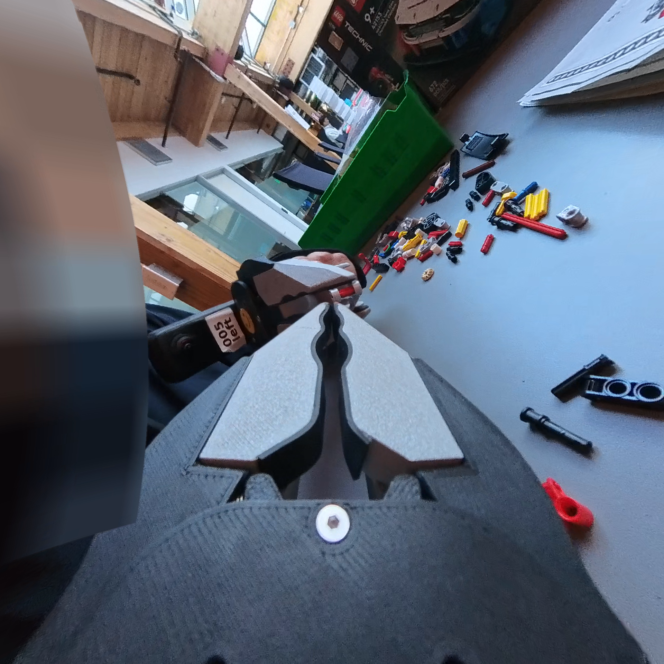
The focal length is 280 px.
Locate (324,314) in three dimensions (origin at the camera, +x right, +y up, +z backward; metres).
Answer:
(-0.003, 0.008, -0.122)

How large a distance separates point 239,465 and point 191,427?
1.8 cm

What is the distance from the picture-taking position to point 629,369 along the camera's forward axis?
105mm

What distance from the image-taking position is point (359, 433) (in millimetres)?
70

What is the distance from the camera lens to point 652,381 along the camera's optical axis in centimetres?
9.8

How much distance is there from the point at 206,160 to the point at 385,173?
5.38 m

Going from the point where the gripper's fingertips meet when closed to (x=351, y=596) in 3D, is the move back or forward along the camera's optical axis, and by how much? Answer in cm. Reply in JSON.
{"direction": "back", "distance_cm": 11.1}

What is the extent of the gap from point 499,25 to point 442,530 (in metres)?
0.68

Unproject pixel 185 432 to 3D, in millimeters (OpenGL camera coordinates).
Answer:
(-37, -25, -70)

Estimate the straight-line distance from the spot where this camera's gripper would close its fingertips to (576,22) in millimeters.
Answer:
403

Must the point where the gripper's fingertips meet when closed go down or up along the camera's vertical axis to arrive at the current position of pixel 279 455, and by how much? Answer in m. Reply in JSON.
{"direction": "down", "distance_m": 0.043}

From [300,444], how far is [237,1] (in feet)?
19.61

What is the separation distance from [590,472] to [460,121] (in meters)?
0.50

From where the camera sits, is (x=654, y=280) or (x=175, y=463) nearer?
(x=175, y=463)

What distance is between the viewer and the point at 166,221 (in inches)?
39.00

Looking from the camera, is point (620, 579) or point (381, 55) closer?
point (620, 579)

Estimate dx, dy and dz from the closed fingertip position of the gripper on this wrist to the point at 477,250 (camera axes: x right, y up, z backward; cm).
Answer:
(11.7, 5.1, -7.0)

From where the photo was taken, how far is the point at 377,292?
350mm

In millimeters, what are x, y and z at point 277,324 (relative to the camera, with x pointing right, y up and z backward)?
(-47, 6, -239)

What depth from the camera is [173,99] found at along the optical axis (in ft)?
13.42

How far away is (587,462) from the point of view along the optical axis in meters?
0.10

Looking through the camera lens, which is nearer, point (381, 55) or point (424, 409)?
point (424, 409)

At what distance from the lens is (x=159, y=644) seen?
0.04 metres

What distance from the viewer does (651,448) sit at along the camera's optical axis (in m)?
0.09

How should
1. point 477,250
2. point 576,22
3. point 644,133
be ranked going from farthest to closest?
point 576,22 > point 477,250 > point 644,133

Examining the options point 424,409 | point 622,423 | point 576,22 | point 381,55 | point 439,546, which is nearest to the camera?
point 439,546
